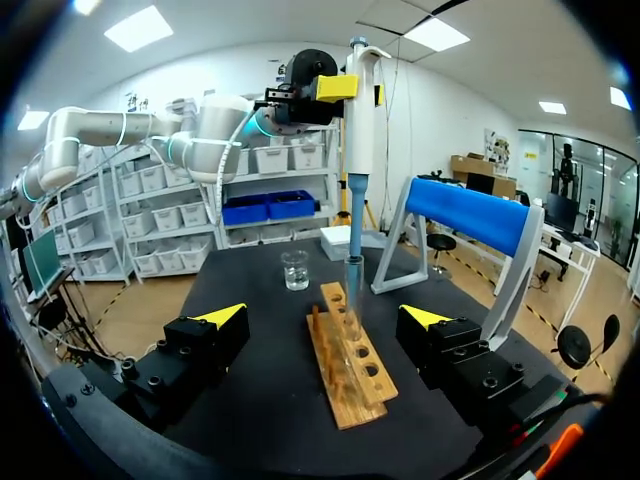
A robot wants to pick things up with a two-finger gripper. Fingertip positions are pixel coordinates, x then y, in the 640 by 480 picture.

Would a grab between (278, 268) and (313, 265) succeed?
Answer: Yes

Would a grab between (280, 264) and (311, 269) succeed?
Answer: Yes

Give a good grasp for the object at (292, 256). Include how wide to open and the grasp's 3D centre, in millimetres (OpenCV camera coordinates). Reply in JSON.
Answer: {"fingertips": [[279, 268], [313, 264]], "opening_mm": 84, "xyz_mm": [-70, 80, 514]}

